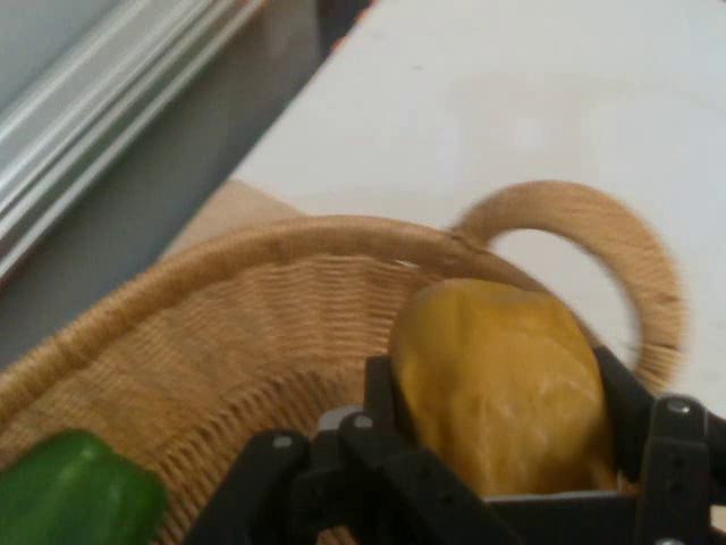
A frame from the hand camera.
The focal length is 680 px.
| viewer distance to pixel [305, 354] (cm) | 32.7 |
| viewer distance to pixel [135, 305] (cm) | 30.1 |
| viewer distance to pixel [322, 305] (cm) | 32.2 |
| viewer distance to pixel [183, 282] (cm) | 30.7 |
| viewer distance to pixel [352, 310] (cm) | 32.2 |
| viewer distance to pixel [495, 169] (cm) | 42.0 |
